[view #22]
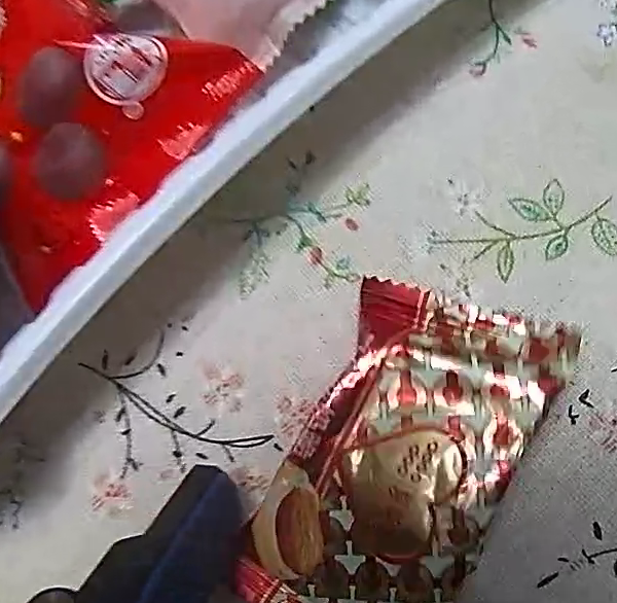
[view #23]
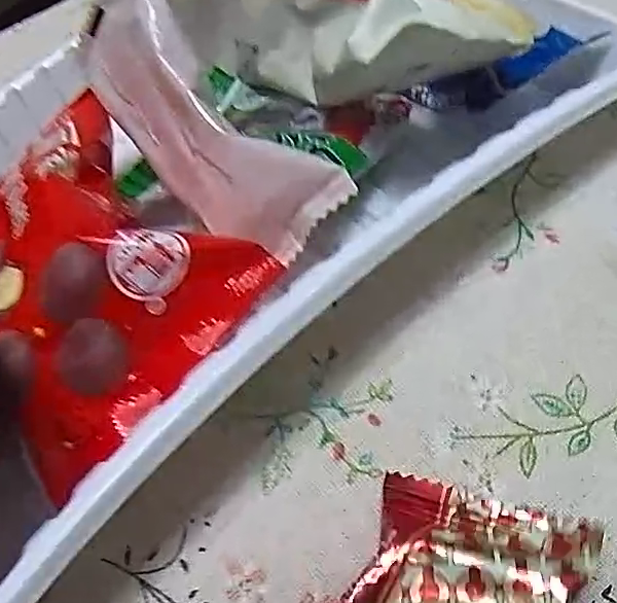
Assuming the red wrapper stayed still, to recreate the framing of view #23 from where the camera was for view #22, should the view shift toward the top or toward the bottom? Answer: toward the top
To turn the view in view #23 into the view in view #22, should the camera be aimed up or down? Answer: down
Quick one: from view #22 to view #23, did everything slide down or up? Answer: down
